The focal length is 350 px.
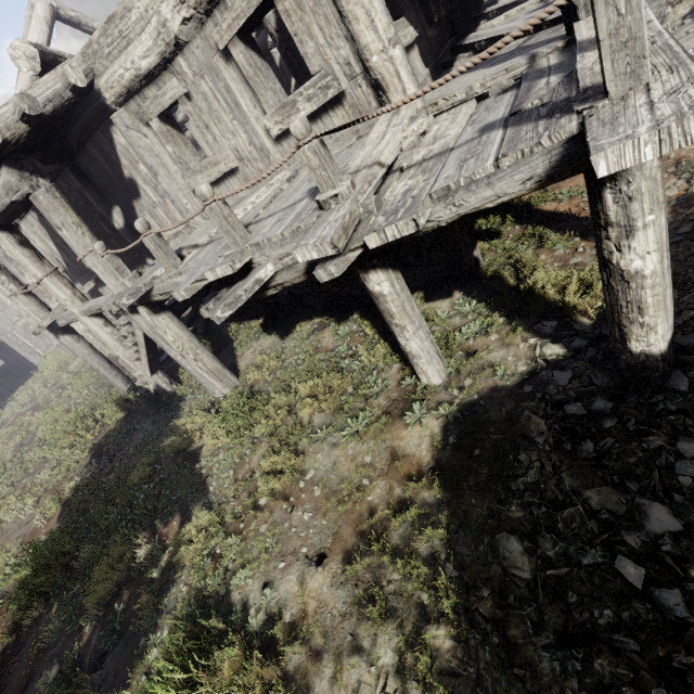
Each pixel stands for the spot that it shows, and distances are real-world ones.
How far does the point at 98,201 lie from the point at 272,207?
19.1 ft

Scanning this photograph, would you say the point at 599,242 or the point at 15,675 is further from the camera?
the point at 15,675

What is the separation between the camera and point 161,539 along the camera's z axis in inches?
217

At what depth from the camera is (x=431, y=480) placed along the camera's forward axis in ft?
12.5

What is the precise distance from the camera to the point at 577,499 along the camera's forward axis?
9.84 feet

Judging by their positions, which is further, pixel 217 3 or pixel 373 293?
pixel 217 3

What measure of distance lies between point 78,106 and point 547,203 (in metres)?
8.73

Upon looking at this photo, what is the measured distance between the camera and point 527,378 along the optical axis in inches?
158

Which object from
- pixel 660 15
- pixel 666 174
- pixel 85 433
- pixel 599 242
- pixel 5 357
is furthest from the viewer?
pixel 5 357

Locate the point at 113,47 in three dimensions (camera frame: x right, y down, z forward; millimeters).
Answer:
(-3685, -4729, 5473)

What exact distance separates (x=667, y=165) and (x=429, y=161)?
4366 mm

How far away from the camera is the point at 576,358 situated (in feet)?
12.7

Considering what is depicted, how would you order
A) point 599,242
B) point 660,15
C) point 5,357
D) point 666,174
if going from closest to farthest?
point 599,242 → point 660,15 → point 666,174 → point 5,357

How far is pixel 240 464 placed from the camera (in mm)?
5727

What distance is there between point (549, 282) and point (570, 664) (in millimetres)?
3915

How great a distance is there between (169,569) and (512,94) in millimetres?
7326

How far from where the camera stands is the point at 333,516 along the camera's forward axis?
415cm

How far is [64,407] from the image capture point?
1291 cm

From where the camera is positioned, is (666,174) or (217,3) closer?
(217,3)

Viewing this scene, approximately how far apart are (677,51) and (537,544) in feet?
11.5

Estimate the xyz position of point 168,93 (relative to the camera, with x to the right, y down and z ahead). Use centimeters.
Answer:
(-288, -409, 561)

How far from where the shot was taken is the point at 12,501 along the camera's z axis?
31.9 feet

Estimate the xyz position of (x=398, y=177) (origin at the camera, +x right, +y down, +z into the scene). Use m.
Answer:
(0.53, -1.76, 3.60)
